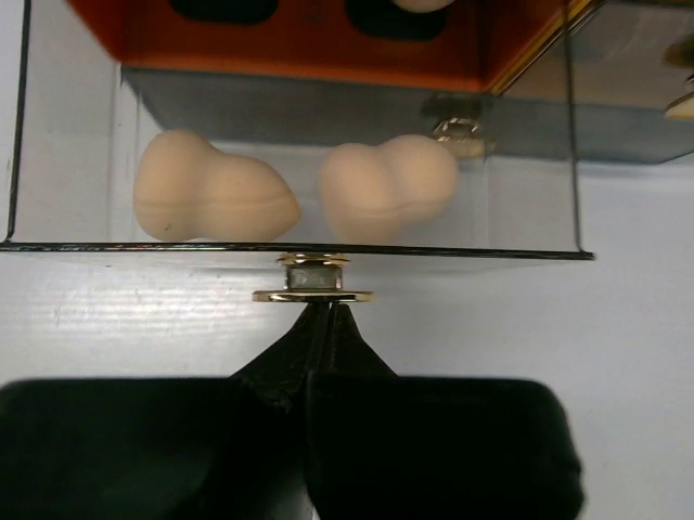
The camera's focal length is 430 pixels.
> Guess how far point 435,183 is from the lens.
152 millimetres.
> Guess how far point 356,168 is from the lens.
147 millimetres.
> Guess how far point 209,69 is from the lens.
182 millimetres.
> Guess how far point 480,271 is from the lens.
277 millimetres.
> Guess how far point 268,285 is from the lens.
259 millimetres.
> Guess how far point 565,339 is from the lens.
280 millimetres.
